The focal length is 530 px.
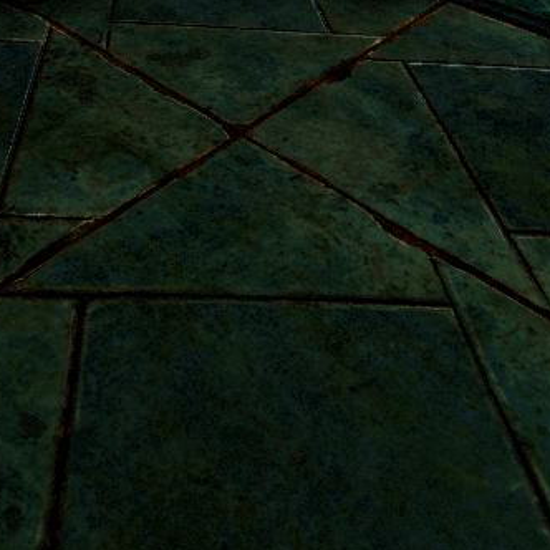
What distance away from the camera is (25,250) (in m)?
3.30

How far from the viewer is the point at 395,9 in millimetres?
6315

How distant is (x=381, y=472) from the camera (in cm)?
283

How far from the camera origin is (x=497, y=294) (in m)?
3.70

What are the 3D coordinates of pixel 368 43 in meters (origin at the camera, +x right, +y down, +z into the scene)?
(1.00, -2.52, 5.68)

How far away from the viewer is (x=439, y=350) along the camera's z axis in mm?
3346

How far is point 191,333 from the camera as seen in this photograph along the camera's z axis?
10.3 feet

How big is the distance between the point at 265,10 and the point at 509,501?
528 centimetres

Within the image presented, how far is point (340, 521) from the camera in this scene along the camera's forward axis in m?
2.66

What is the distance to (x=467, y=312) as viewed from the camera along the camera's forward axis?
3.56 metres

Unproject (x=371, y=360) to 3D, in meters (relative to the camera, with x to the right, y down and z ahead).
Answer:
(0.54, 0.48, 3.23)

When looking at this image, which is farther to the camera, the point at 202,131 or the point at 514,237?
the point at 202,131

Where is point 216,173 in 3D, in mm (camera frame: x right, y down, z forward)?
(-465, -801, 4036)

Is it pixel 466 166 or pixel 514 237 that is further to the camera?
pixel 466 166

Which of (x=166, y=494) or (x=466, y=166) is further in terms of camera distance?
(x=466, y=166)

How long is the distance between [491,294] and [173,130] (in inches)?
106

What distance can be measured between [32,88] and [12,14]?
150 centimetres

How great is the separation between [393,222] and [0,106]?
335cm

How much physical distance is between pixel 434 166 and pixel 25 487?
3.70 metres

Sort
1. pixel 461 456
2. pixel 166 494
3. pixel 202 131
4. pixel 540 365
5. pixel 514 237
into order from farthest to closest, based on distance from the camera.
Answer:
pixel 202 131 → pixel 514 237 → pixel 540 365 → pixel 461 456 → pixel 166 494

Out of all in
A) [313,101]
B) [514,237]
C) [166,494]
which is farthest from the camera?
[313,101]

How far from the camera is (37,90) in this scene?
438 cm

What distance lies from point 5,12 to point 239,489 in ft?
17.4
